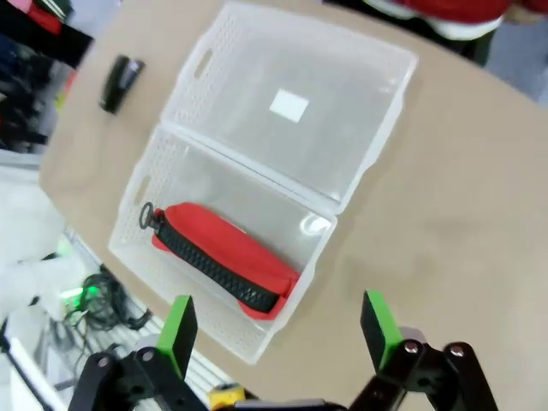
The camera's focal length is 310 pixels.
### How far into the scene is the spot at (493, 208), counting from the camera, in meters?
0.335 meters

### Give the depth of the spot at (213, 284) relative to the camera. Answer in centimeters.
45.8 centimeters

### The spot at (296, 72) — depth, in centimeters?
42.8 centimeters

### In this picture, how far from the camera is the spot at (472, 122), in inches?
13.6 inches

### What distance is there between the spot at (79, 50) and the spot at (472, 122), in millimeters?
1829 millimeters

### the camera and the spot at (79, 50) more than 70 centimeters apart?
yep

